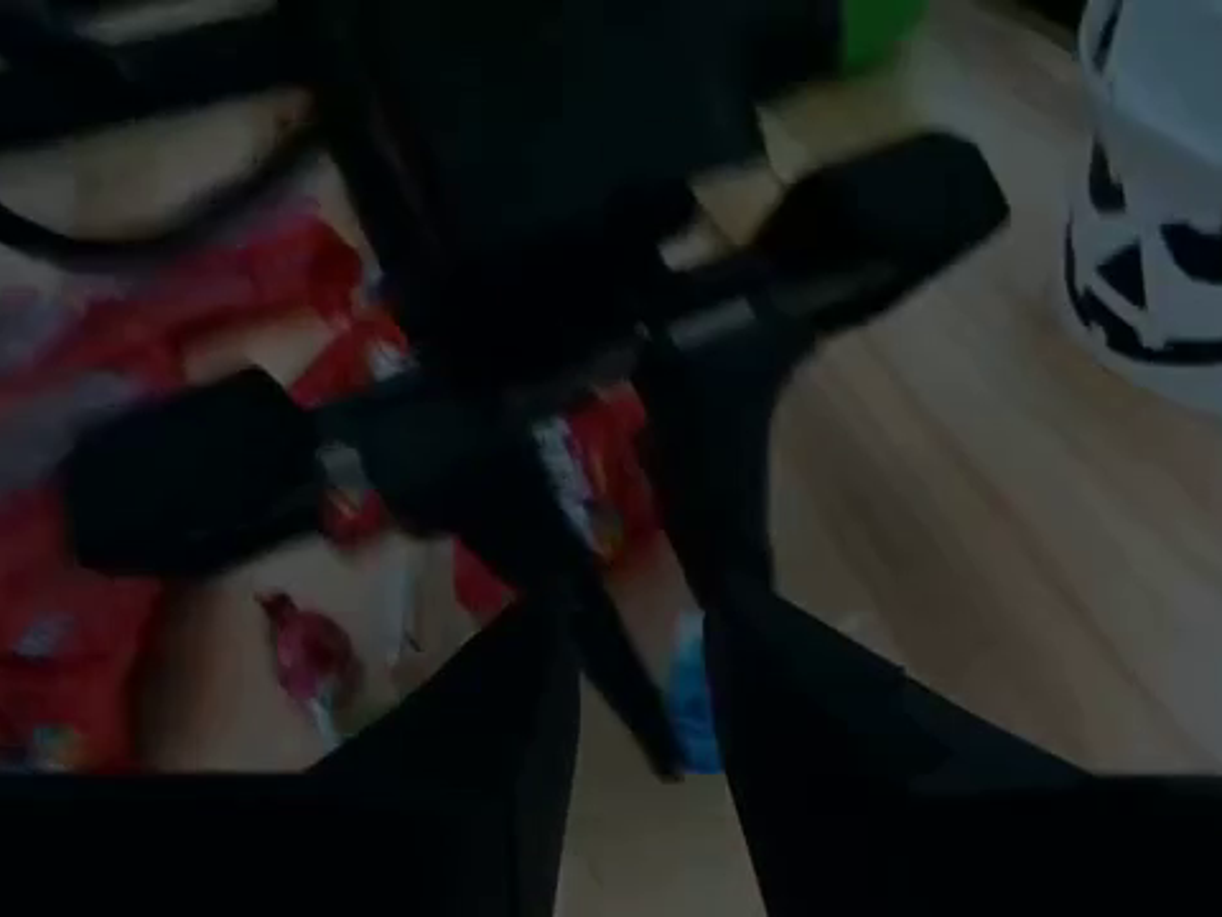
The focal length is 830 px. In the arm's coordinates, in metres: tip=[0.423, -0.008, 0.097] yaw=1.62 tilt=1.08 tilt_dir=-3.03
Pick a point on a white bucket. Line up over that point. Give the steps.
White bucket: at (1220, 233)
Spot straight below the gripper: (669, 857)
Gap right in the picture ≈ 0.160 m
Gap up in the picture ≈ 0.135 m
Picture right, in the arm's axes = (cos(yaw), sin(yaw)) = (cos(1.62), sin(1.62)) = (-0.049, 0.999)
Picture up, in the arm's axes = (-sin(yaw), cos(yaw)) = (-0.999, -0.049)
Move = gap right · picture right + gap up · picture up = 0.160 · (-0.049, 0.999) + 0.135 · (-0.999, -0.049) = (-0.143, 0.153) m
New position = tip + move = (0.423, -0.008) + (-0.143, 0.153) = (0.280, 0.145) m
Distance to move = √((-0.143)² + 0.153²) = 0.209 m
Lined up already (within 0.02 m)? 0.209 ≥ 0.02, so no
